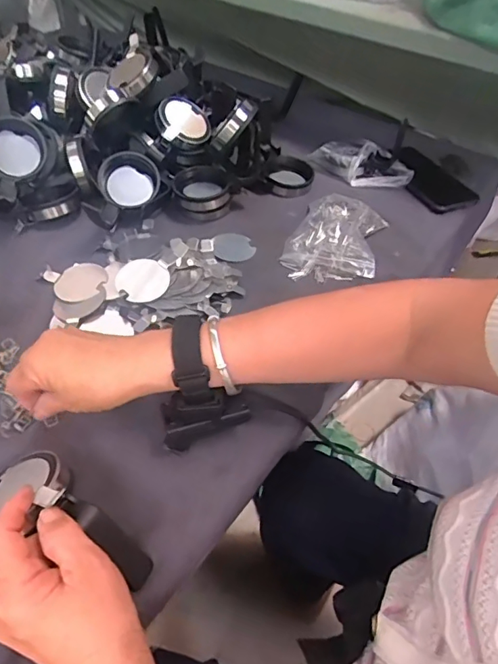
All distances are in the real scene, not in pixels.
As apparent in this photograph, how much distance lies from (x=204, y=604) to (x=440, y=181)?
71.0cm

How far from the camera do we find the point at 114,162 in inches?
23.11

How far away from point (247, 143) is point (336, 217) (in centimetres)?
16.3

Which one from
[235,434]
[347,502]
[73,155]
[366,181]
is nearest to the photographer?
[235,434]

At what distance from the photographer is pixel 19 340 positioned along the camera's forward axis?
0.482m

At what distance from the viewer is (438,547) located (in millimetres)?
285

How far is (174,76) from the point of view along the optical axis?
0.619 m

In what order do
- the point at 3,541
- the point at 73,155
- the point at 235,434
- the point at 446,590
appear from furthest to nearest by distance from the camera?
the point at 73,155, the point at 235,434, the point at 3,541, the point at 446,590

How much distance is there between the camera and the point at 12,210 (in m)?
0.578

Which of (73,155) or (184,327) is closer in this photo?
(184,327)

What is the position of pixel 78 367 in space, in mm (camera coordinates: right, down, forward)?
(-125, 27, 366)

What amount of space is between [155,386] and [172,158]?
14.49 inches

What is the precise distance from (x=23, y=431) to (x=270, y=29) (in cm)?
67.5

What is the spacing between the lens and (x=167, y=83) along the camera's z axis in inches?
24.75

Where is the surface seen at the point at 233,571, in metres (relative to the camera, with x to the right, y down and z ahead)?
(-0.025, 0.377, 0.763)

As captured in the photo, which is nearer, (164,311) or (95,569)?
(95,569)

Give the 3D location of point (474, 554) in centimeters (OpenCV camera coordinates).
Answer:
(12.0, 11.8, 25.6)

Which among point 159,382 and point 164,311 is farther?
point 164,311

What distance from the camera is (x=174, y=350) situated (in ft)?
1.213

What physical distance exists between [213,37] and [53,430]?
2.521 feet

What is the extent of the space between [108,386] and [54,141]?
384 millimetres

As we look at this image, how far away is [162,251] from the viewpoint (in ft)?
1.851

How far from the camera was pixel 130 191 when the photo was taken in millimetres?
615
